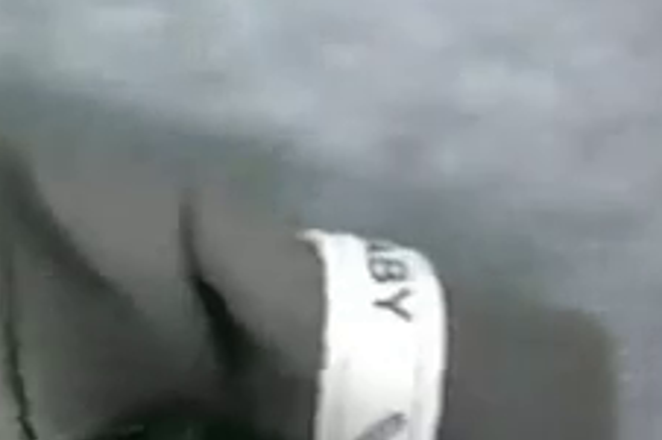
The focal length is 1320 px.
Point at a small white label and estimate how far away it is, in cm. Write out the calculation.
Pixel: (373, 362)
Edge pixels: (318, 382), (444, 379)
Size in pixels = √((444 - 318)² + (382 - 379)²) = 126 px
Actual size ≈ 1.1 cm
Distance from the camera = focal length × actual size / size in pixels = 1320 × 1.1 / 126 = 11.5 cm
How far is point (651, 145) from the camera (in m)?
0.126
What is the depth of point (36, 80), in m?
0.118
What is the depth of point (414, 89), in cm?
12.2
